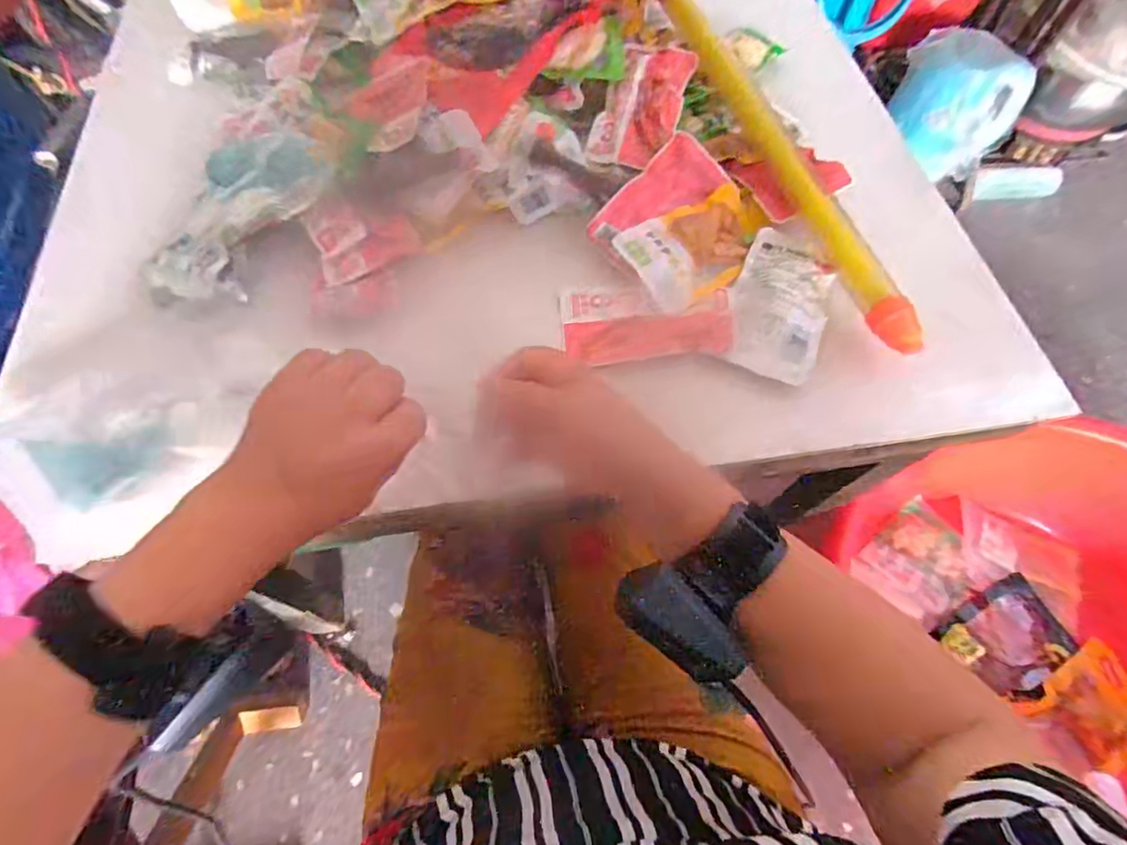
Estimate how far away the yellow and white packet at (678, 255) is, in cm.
47.0
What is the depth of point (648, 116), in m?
0.513
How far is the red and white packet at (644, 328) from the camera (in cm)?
44.9
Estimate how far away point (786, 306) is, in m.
0.440
